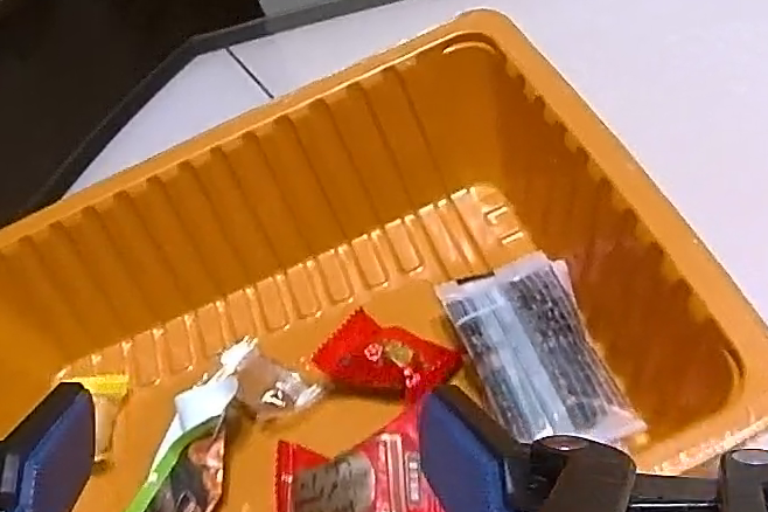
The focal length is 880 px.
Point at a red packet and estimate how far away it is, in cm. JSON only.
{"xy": [372, 357], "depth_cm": 30.3}
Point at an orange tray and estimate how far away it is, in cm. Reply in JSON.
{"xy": [444, 157], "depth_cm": 36.4}
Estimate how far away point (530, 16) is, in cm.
44.3
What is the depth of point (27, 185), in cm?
195.5
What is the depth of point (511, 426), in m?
0.263
